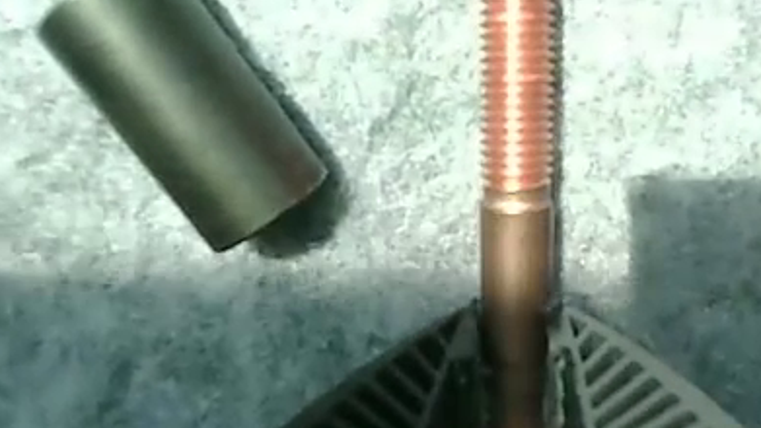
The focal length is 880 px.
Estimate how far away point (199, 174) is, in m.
0.11
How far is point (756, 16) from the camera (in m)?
0.12
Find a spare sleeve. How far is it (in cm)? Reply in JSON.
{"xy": [187, 129], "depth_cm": 10.6}
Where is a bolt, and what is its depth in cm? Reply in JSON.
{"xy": [518, 170], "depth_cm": 11.8}
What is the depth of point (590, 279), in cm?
13.0
